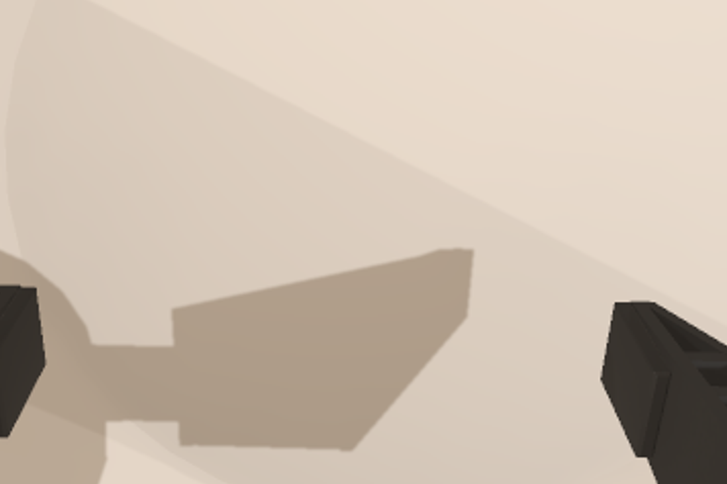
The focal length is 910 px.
Laterally, the plate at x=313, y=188 lies away from the gripper tips by 0.2cm to the left.
Laterally, the surface at x=178, y=252 lies away from the gripper tips by 2.7cm to the left.
The distance between the lens and the plate is 16.2cm.
In this image, the depth of the surface at x=178, y=252 is roughly 16.8cm.
